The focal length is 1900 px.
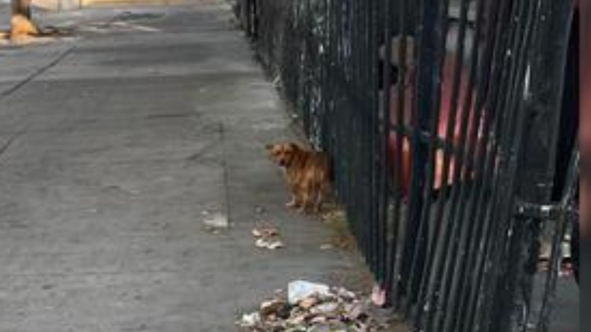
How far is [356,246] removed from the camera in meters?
10.3

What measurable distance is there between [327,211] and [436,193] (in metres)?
4.36

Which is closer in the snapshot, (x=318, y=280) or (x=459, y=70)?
(x=459, y=70)

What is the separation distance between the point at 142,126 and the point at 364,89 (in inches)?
358

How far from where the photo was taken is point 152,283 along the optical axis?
9.63 meters

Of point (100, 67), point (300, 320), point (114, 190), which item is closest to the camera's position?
point (300, 320)

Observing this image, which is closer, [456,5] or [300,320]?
[456,5]

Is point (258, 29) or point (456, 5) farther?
point (258, 29)

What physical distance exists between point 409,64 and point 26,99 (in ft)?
48.7

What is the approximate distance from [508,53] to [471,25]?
2.80 feet

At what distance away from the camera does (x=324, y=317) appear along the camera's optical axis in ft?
27.5

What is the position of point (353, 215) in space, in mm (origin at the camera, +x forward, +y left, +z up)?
(10229, -313, -269)

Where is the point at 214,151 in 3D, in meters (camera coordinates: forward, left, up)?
(15.68, 0.67, 0.12)

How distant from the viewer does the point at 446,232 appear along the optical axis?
6.89m

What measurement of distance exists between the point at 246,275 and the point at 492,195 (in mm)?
3869

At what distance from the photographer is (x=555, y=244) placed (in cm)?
549

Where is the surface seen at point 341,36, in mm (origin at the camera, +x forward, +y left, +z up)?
(10369, -251, 709)

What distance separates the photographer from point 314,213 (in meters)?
11.7

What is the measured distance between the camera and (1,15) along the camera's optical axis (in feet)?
180

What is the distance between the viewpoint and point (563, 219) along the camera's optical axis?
5.40 meters

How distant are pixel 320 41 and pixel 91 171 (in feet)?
10.5

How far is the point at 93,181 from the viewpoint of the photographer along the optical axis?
45.8 ft

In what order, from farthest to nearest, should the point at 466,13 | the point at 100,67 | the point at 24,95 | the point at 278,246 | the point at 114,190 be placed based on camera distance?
the point at 100,67 > the point at 24,95 > the point at 114,190 > the point at 278,246 > the point at 466,13
